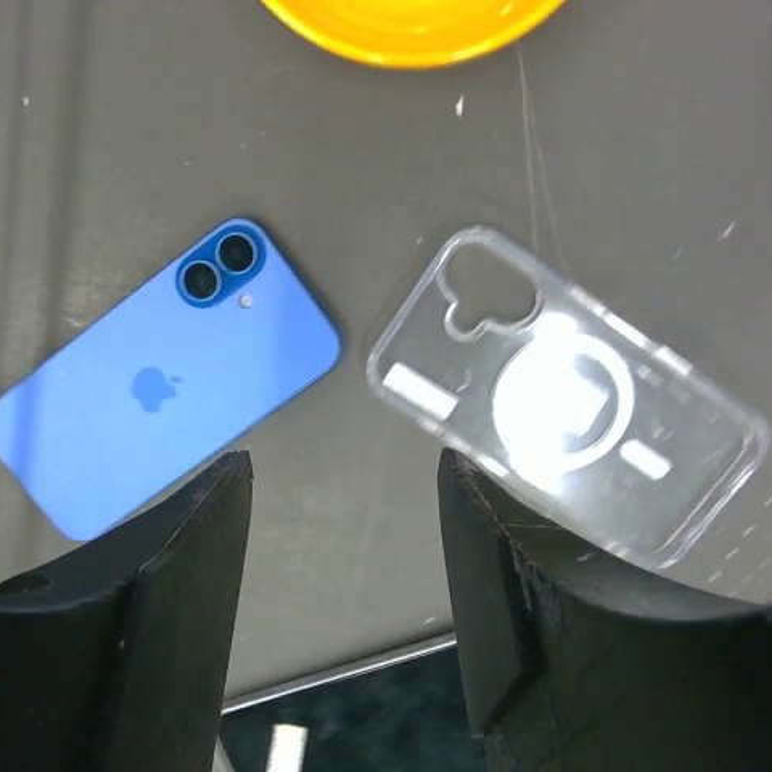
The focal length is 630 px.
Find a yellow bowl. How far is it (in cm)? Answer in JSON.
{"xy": [385, 32], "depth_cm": 20.0}
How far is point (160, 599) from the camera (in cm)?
7.9
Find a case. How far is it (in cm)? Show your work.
Position in the image: (578, 410)
Edge pixels: (408, 295), (718, 509)
Size in the image = √((718 − 408)² + (509 − 295)²) = 377 px
Physical size ≈ 15.6 cm
Depth = focal length × physical size / size in the image = 630 × 15.6 / 377 = 26.1 cm
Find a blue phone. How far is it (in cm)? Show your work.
Position in the image: (224, 336)
Edge pixels: (24, 485), (298, 279)
Size in the image = √((298 − 24)² + (485 − 279)²) = 343 px
Physical size ≈ 14.6 cm
Depth = focal length × physical size / size in the image = 630 × 14.6 / 343 = 26.8 cm
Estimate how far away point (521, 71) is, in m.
0.23
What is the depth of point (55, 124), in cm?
24.6
